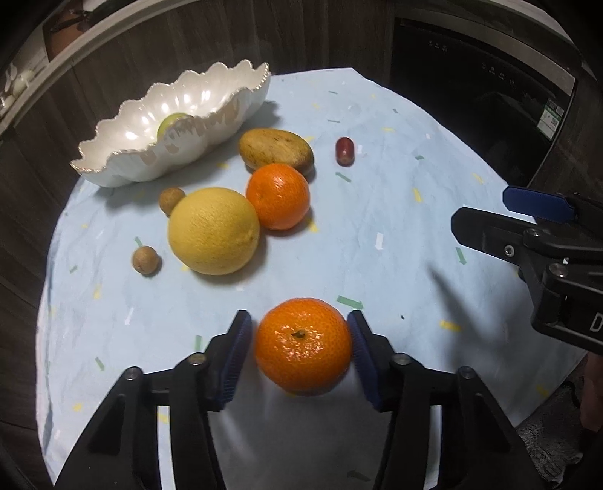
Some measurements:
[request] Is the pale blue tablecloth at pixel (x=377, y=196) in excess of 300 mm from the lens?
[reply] No.
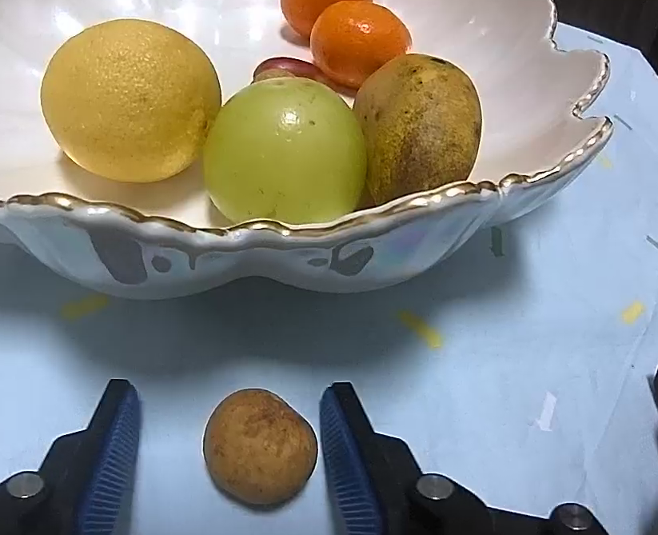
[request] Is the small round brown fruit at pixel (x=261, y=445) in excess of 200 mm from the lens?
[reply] No.
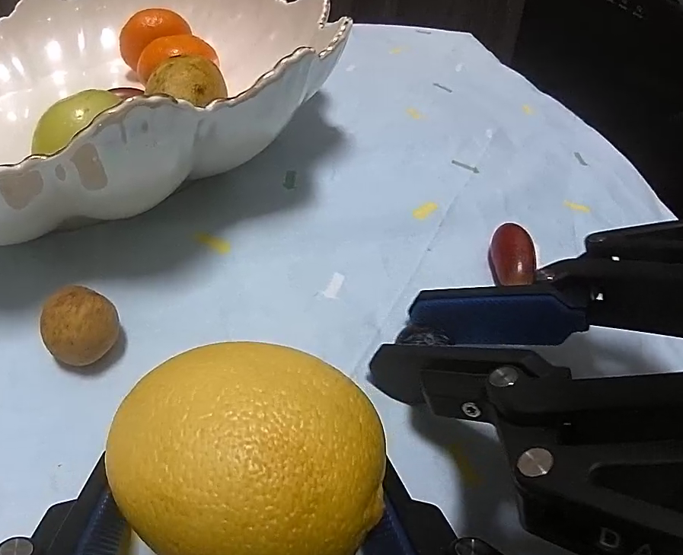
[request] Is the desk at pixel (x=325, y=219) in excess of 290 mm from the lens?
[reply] No.
